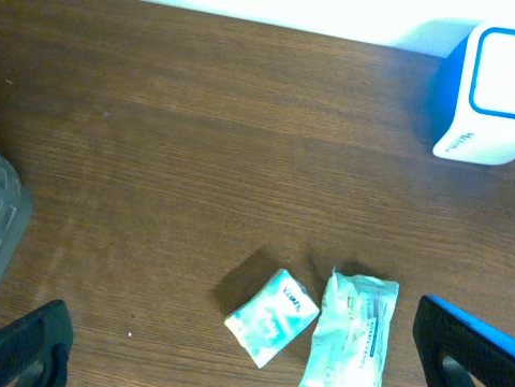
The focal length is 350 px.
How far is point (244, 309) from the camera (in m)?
0.316
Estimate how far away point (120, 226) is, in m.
0.366
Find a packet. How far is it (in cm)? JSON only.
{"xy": [346, 363], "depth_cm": 30.0}
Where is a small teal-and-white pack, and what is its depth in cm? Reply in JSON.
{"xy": [269, 320], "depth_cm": 31.6}
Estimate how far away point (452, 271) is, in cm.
36.6
